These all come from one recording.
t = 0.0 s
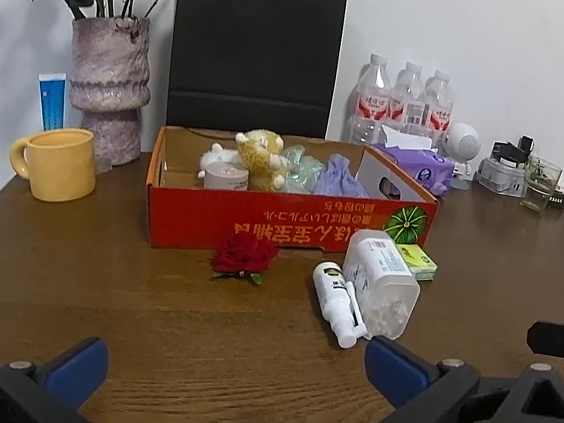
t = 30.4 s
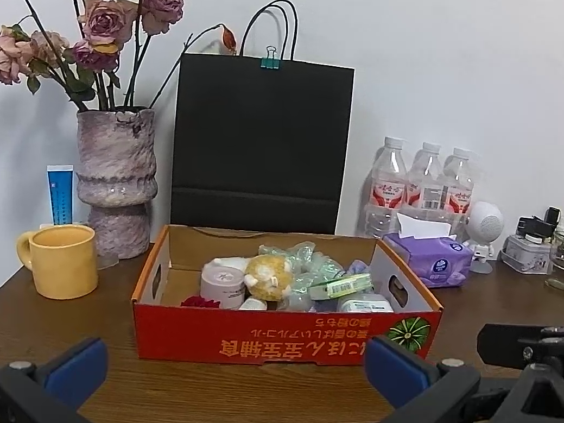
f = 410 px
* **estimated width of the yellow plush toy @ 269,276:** 0.06 m.
